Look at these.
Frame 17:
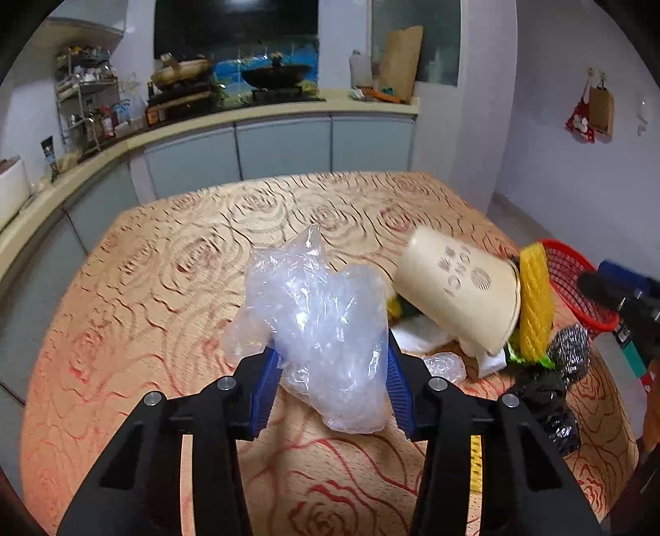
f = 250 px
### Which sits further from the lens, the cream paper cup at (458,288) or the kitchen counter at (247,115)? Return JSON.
{"result": "kitchen counter"}

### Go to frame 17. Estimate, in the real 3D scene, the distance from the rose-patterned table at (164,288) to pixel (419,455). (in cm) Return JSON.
{"result_cm": 27.2}

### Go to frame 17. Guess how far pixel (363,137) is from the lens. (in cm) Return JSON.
{"result_cm": 92.7}

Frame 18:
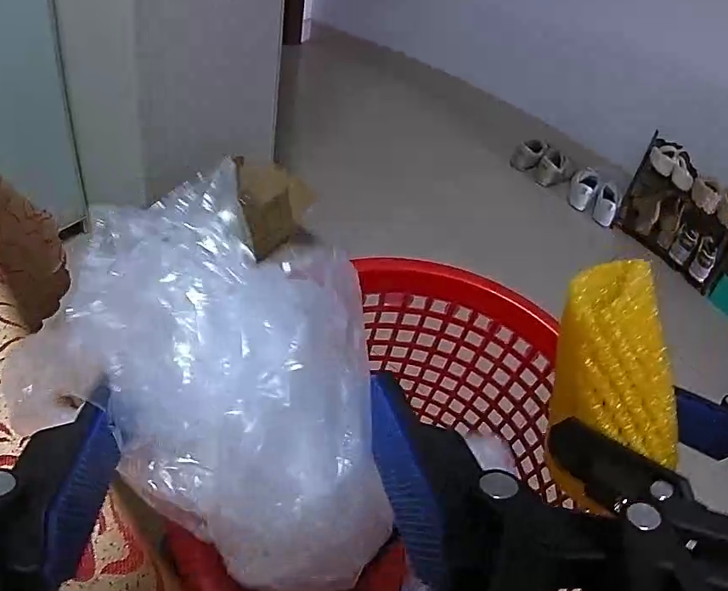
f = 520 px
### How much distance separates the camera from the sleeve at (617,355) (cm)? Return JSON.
{"result_cm": 14.5}

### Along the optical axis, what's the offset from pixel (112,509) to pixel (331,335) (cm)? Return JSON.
{"result_cm": -2.0}

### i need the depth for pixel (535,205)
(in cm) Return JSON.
{"result_cm": 155.9}

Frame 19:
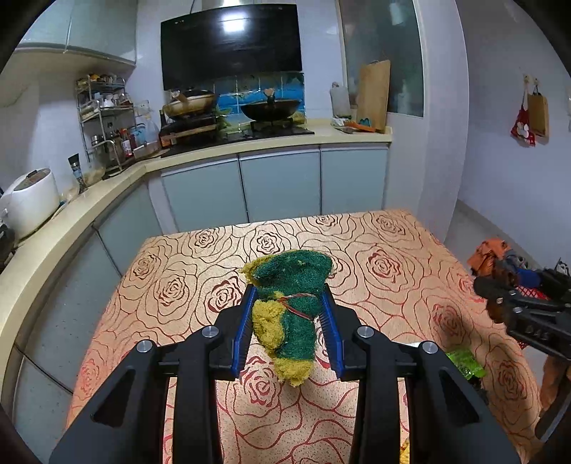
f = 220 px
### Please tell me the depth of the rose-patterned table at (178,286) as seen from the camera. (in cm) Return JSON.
{"result_cm": 33.4}

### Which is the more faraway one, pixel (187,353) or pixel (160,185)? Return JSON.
{"result": "pixel (160,185)"}

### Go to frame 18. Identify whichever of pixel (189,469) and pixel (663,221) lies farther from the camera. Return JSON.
{"result": "pixel (663,221)"}

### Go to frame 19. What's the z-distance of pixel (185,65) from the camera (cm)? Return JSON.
{"result_cm": 89.8}

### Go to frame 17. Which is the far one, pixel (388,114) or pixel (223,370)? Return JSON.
{"result": "pixel (388,114)"}

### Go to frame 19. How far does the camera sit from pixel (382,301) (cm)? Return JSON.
{"result_cm": 28.0}

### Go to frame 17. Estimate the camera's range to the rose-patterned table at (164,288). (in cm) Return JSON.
{"result_cm": 22.9}

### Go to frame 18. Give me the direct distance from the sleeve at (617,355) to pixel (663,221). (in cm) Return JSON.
{"result_cm": 159.9}

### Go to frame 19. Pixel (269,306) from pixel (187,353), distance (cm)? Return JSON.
{"result_cm": 4.9}

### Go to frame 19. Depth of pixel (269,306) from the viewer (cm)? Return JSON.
{"result_cm": 10.4}

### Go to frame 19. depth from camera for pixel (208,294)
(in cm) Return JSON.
{"result_cm": 31.7}

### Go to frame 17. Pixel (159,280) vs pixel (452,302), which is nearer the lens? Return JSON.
{"result": "pixel (452,302)"}

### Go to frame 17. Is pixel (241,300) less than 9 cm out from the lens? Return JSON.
{"result": false}

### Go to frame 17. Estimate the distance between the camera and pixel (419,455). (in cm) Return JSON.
{"result_cm": 12.3}

